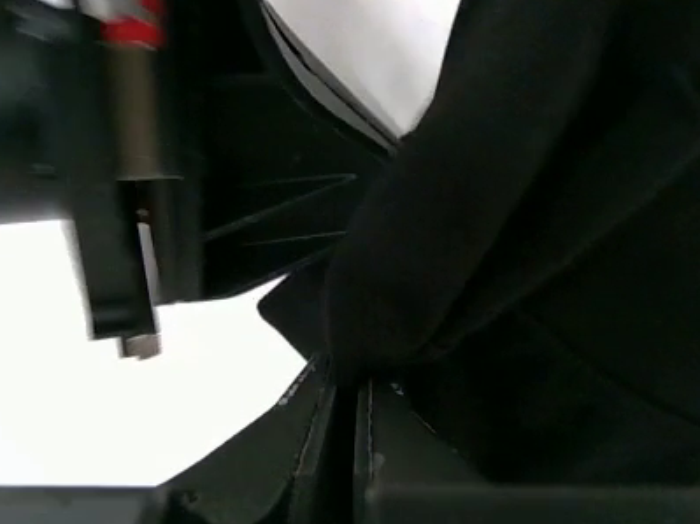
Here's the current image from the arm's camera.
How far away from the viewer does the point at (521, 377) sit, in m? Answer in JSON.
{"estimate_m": 0.193}
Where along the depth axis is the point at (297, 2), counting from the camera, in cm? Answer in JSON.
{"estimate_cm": 22.1}
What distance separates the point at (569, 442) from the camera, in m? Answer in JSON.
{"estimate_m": 0.193}
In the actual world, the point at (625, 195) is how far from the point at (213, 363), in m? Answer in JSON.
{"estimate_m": 0.173}
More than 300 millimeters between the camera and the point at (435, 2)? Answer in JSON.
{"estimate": false}
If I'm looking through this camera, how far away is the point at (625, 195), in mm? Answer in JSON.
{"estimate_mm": 172}
